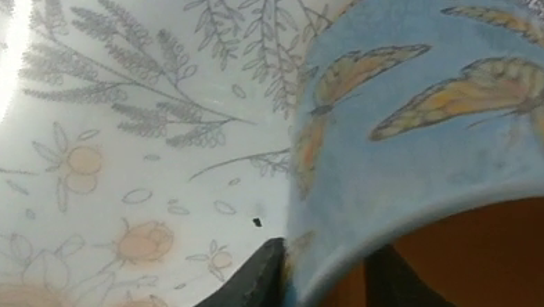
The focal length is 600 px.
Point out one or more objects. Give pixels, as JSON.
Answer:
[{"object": "blue butterfly mug", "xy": [485, 114]}]

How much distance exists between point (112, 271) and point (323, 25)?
0.115m

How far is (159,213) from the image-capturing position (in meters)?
0.214

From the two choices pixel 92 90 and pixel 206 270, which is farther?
pixel 206 270

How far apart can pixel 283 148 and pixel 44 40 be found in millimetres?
83

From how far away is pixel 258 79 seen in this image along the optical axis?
200 mm

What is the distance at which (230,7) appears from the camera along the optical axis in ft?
0.614

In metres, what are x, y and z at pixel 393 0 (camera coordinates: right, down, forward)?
(0.038, -0.047, 0.182)

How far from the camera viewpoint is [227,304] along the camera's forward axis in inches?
3.87

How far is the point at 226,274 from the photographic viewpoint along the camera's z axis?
234mm

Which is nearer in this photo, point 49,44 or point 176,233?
point 49,44

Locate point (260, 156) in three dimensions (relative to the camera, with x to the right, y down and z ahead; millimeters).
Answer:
(-3, 1, 213)

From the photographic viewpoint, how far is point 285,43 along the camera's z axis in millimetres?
196

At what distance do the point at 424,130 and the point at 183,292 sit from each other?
0.460 feet

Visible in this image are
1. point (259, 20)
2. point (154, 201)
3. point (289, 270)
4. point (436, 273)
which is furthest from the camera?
point (154, 201)

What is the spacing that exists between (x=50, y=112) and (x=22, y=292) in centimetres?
7.0

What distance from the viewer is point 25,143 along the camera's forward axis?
192mm

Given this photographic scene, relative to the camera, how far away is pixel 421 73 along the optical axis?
142 mm
